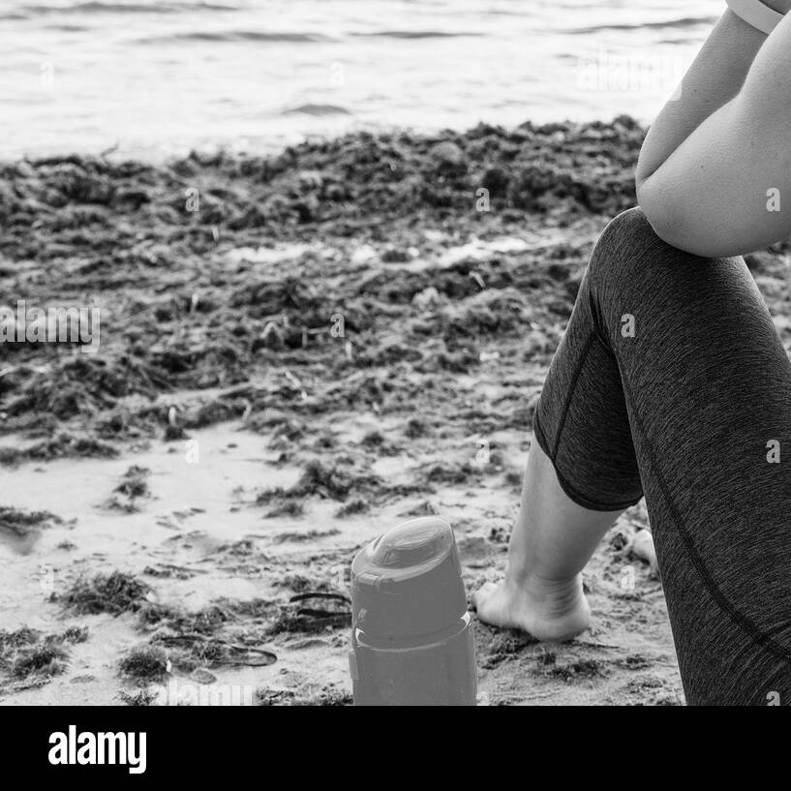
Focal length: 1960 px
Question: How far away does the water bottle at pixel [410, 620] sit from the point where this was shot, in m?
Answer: 1.137

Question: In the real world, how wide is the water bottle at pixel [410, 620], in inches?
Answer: 2.7

